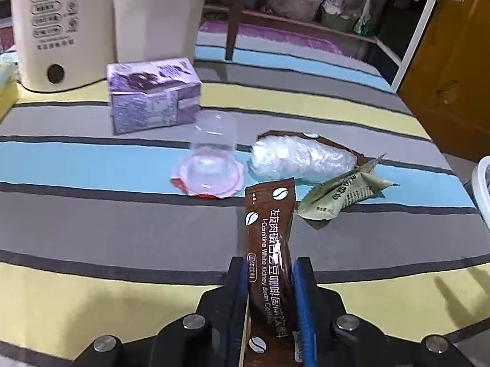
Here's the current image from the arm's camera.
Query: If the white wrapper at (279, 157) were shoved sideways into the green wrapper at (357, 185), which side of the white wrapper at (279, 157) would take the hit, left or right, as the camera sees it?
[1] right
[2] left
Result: 1
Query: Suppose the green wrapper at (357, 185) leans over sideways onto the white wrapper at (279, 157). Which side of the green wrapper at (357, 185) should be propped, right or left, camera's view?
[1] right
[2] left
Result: 2
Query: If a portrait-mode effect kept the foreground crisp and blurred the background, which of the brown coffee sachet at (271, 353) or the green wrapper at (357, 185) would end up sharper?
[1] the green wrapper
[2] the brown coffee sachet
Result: 2
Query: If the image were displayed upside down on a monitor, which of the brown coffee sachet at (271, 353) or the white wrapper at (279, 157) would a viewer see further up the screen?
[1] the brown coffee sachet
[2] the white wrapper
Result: 1
